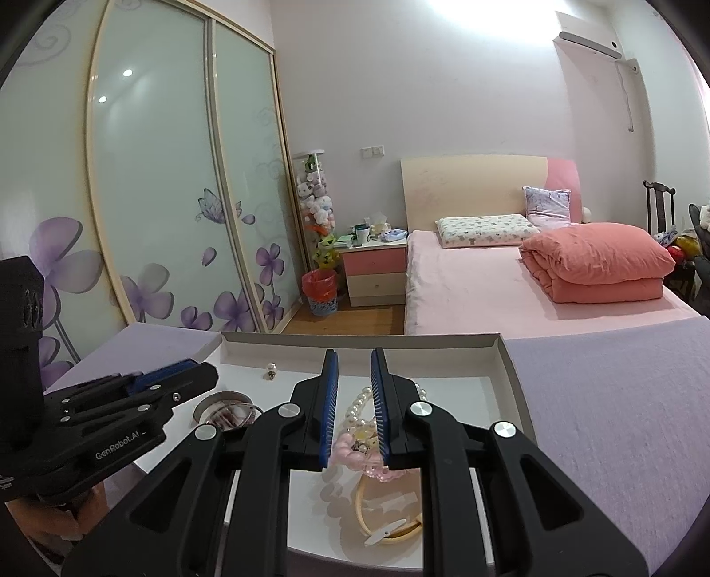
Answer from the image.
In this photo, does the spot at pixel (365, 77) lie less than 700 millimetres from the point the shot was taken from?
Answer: no
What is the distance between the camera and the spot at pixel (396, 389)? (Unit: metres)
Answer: 0.092 metres
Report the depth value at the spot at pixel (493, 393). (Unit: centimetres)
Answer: 20.9 centimetres
